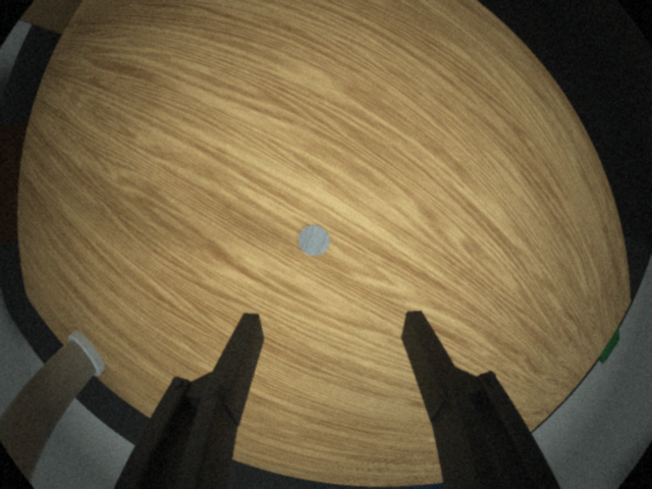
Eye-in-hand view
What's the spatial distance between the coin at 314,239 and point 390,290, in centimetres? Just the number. 8.0
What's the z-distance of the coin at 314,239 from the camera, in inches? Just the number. 7.2
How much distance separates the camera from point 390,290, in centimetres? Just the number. 19.8
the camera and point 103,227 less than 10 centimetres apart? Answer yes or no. no
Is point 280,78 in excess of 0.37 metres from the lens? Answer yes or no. no
